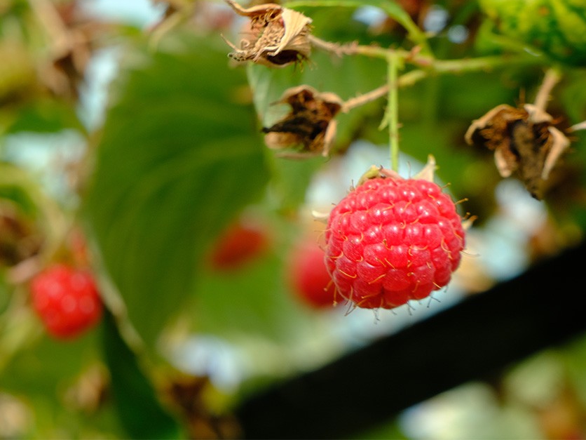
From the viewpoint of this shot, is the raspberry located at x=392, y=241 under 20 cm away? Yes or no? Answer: yes
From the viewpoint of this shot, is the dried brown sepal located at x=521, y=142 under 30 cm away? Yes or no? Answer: yes
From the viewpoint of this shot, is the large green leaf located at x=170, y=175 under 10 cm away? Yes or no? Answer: no
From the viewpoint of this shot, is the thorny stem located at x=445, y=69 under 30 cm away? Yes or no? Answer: yes
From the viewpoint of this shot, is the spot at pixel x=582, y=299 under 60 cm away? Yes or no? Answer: yes
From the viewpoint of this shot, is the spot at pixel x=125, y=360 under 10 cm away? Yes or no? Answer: no
